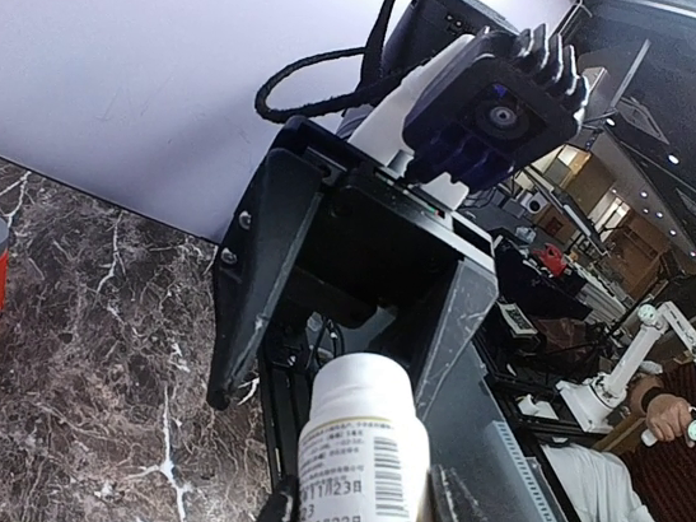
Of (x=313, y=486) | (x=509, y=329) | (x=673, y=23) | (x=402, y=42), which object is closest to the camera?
(x=313, y=486)

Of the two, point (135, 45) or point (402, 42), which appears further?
point (135, 45)

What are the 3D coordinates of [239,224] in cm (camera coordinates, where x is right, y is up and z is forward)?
(-4.1, 1.4, 16.1)

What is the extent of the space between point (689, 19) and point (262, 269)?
25.84 inches

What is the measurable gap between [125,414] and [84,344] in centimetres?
9.5

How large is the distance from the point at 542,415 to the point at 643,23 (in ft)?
2.628

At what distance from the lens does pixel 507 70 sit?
95 mm

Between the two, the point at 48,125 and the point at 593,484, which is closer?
the point at 48,125

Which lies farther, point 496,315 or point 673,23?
point 496,315

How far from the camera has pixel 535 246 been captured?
13.051 feet

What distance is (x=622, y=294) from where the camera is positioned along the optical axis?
4.333 m

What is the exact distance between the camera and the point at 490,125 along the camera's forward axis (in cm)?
11.3

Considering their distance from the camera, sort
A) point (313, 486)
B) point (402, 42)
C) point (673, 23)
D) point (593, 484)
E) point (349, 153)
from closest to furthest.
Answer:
1. point (313, 486)
2. point (349, 153)
3. point (402, 42)
4. point (673, 23)
5. point (593, 484)

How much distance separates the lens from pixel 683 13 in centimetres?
40.6

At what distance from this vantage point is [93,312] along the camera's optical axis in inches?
17.69

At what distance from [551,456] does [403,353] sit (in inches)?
32.31

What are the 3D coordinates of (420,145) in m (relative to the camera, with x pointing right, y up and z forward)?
(0.022, 0.035, 0.129)

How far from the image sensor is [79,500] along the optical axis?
28.1cm

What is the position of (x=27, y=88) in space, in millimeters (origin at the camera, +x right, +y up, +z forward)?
(-530, 282, 547)

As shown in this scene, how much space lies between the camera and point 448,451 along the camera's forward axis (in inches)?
24.04

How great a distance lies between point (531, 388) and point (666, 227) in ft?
16.165

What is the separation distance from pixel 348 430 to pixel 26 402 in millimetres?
385

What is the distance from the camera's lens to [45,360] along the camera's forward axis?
1.186 ft
